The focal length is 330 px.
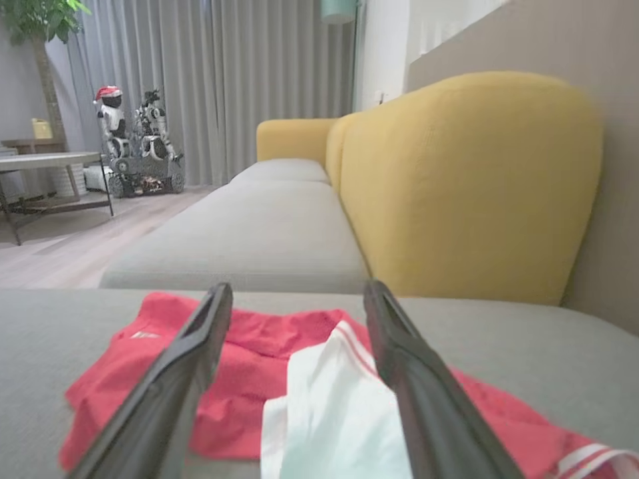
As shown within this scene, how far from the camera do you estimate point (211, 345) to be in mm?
85

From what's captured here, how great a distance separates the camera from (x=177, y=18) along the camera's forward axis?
3.26 metres

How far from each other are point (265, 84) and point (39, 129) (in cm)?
207.5

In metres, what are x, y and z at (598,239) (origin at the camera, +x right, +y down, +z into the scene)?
(0.449, 0.001, 0.553)

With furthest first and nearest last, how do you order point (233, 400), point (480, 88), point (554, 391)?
point (480, 88) → point (554, 391) → point (233, 400)

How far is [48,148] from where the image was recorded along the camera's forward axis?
2.54 metres

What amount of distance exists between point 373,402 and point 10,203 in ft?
10.38

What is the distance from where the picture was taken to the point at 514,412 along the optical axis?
23.5 cm

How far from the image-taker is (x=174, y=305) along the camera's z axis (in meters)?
0.34

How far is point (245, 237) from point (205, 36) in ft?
11.24

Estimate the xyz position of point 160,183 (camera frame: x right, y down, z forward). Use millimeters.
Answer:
(-1553, -550, 3136)

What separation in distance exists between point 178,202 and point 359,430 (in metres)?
2.93

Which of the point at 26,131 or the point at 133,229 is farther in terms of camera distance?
the point at 26,131

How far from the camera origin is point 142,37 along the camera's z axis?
3290 millimetres

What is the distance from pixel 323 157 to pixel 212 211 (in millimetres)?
1947

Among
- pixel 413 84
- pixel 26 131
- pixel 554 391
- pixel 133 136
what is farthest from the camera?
pixel 133 136

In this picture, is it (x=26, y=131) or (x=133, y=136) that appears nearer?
(x=26, y=131)

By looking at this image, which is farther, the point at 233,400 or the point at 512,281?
the point at 512,281

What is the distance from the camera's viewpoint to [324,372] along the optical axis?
9.48 inches

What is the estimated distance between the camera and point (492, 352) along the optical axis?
34.1cm

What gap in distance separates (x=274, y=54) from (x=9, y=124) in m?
2.46

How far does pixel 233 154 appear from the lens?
3.65m

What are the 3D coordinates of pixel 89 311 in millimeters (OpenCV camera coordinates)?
(-291, 90, 386)
